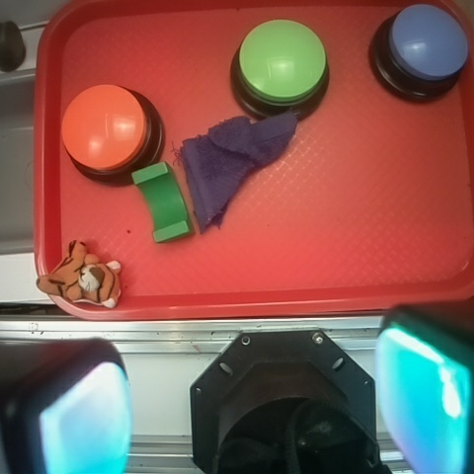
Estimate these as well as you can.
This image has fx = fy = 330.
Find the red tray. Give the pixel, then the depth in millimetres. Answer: (366, 238), 287 millimeters
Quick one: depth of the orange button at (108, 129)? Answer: About 251 millimeters.
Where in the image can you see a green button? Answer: (282, 64)
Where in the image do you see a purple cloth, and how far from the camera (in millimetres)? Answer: (229, 163), 268 millimeters
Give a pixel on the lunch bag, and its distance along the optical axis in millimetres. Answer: I'd need a view that shows the lunch bag, and this one doesn't.
